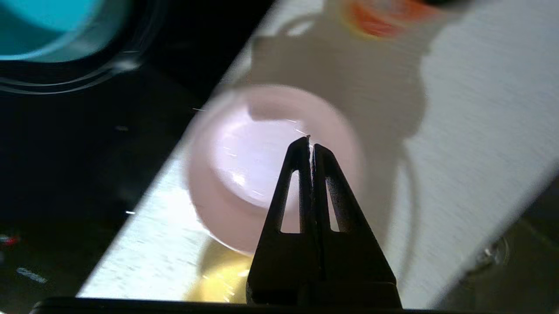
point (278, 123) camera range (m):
0.220
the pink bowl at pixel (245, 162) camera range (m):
0.221
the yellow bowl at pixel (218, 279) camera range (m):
0.253
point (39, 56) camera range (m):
0.151
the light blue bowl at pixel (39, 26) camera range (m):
0.191
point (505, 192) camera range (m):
0.270
